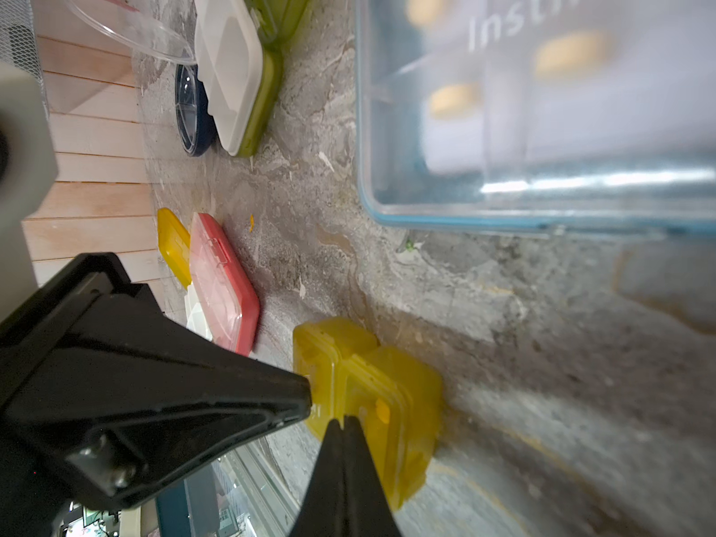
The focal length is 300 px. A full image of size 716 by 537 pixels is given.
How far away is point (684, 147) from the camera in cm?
4.9

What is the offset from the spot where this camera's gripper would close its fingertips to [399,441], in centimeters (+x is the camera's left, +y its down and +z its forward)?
(-1.5, -0.2, -0.6)

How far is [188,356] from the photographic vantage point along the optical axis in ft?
0.329

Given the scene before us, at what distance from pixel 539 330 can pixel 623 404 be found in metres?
0.020

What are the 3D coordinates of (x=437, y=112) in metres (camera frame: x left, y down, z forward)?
(-0.020, -0.036, 0.075)

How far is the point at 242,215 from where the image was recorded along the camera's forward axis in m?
0.222

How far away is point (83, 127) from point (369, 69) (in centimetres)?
75.1

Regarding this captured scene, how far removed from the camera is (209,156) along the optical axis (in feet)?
0.870

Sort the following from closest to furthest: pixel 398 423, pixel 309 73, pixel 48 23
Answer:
pixel 398 423 < pixel 309 73 < pixel 48 23

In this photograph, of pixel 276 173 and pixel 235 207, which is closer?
pixel 276 173

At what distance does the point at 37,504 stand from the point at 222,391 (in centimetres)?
6.5

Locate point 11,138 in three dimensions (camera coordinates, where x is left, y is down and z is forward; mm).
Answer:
(79, -28, 65)

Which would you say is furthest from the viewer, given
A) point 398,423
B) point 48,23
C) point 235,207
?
point 48,23

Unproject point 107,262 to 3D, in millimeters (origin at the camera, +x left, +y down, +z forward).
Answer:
(112, -3, 129)

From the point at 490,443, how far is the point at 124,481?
4.92 inches

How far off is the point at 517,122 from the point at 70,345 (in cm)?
14.0

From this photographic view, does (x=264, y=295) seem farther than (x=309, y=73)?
Yes

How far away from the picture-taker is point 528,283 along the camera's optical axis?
0.078 metres

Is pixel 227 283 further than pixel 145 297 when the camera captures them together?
Yes

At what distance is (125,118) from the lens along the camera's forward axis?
60.0 cm

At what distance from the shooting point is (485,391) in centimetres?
9.1

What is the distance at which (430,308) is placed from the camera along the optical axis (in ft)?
0.336

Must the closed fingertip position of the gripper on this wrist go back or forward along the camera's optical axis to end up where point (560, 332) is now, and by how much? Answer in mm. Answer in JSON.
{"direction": "back", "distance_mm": 21}

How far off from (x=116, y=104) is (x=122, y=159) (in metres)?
0.103

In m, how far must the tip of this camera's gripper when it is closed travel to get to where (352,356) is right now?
0.023

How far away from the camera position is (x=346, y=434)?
84mm

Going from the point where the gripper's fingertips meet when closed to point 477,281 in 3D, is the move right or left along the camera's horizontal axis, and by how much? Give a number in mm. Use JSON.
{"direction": "right", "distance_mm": 38}
